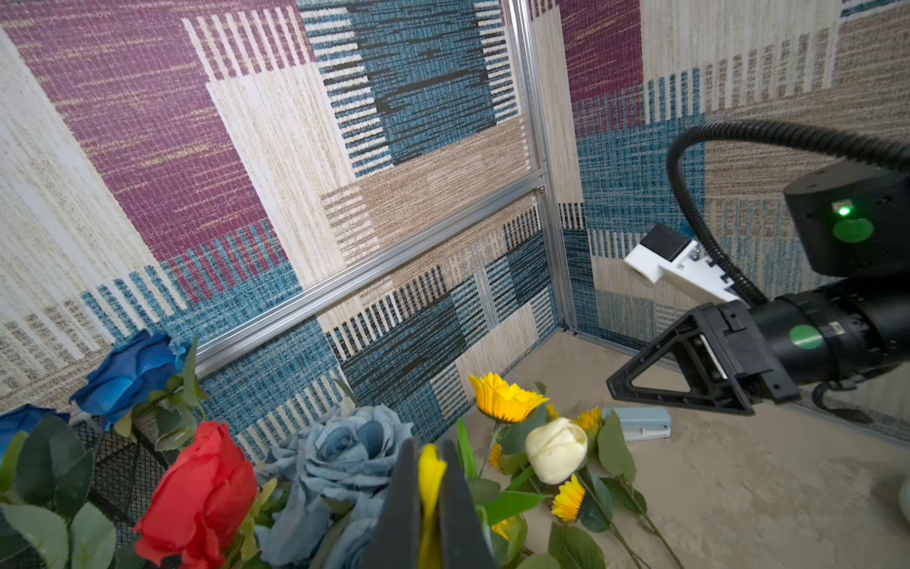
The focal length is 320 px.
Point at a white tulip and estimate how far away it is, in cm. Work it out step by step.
Pixel: (557, 441)
Endpoints: (530, 463), (586, 437)
Size in the image = sqrt((586 - 530)^2 + (463 - 437)^2) = 62 px
Actual size ≈ 4.4 cm
Depth = focal length * actual size / size in the image = 320 * 4.4 / 62 = 22.7 cm
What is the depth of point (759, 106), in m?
0.425
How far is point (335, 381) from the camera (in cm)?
53.8
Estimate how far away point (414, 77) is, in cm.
53.0
